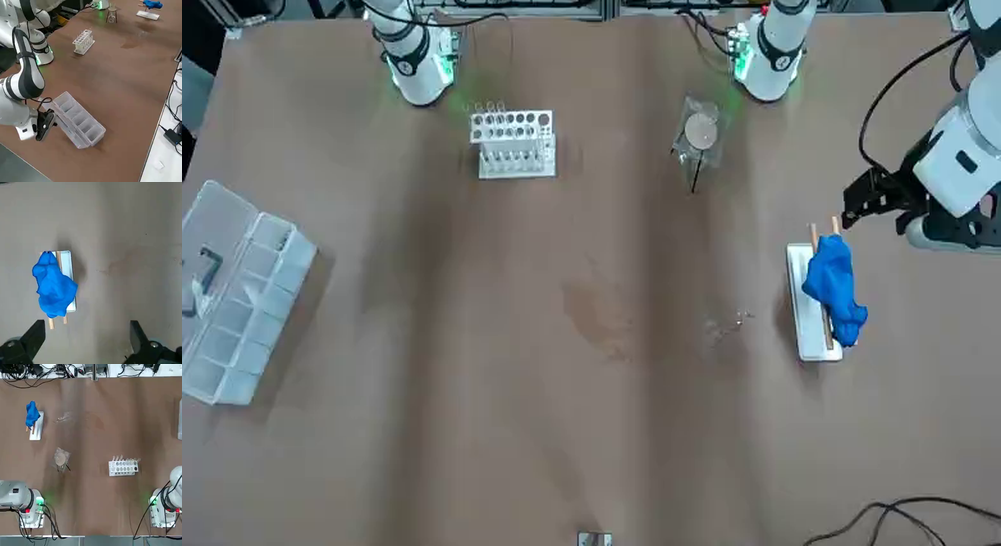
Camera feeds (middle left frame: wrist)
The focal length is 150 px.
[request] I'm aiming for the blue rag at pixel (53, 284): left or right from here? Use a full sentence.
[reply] The blue rag at pixel (53, 284) lies to the gripper's left.
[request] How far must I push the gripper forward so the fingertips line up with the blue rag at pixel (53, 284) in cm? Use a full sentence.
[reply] In the pointing direction, the distance still to close between the jaws and the blue rag at pixel (53, 284) is 25.4 centimeters.
